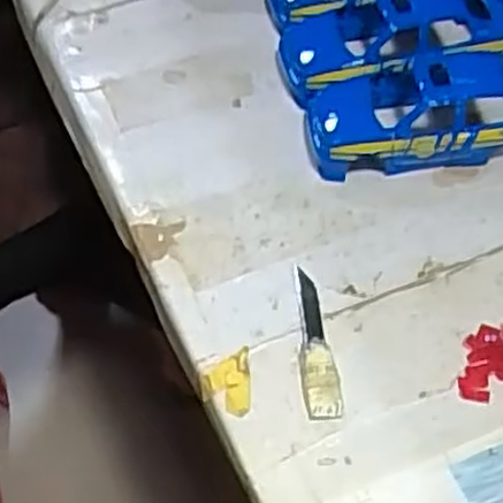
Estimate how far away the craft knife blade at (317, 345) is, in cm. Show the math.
Opposite edges: (301, 267), (322, 422)
Actual size ≈ 6.9 cm
Size in the image = √((322 - 301)² + (422 - 267)²) = 156 px
Focal length ≈ 850 px
Depth = focal length × actual size / size in the image = 850 × 6.9 / 156 = 37.6 cm
